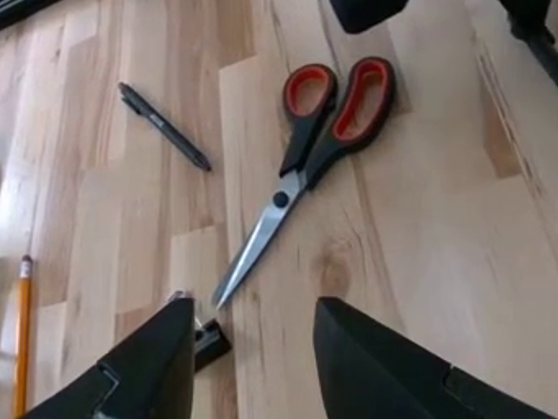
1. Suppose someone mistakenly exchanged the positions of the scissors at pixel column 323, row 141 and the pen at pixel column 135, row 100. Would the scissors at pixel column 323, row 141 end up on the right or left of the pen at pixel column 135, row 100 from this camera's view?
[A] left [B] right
A
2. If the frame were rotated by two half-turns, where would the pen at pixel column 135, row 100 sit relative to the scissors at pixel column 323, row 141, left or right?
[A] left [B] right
A
